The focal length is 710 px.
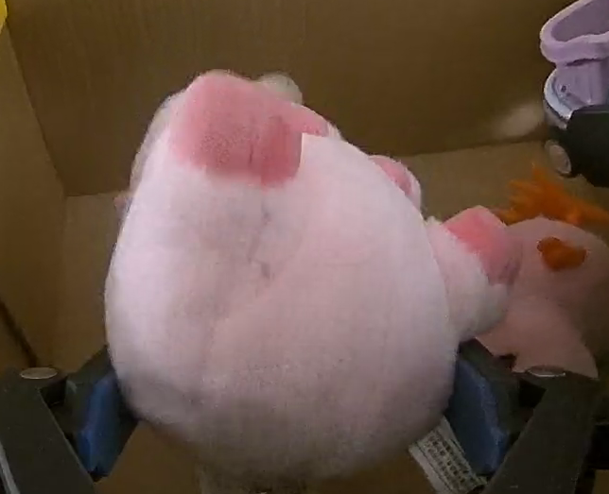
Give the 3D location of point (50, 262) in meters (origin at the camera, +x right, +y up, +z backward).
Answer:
(-0.097, -0.007, -0.259)

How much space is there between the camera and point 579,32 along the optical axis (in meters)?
0.16

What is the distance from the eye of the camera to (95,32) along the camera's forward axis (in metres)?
0.24

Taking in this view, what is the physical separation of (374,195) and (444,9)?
160 millimetres

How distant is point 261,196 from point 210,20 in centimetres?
16.0

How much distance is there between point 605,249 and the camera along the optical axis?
0.665ft

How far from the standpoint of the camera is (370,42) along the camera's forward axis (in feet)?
0.84

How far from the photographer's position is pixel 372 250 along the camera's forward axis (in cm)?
11.4

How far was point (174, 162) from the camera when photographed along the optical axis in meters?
0.10

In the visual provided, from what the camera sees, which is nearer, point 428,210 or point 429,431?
point 429,431

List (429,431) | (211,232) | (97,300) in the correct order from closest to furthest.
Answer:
(211,232) < (429,431) < (97,300)

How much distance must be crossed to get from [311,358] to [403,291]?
0.02 metres

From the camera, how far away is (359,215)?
11.4cm

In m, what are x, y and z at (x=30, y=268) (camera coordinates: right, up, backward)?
(-0.095, -0.009, -0.233)

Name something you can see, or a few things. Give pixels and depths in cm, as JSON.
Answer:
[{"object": "open cardboard box", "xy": [292, 19], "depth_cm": 24.7}, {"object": "pink plush", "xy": [283, 302], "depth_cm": 10.8}]

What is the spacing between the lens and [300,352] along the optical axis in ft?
0.36

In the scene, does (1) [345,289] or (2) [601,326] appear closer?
(1) [345,289]

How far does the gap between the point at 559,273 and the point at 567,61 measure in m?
0.07
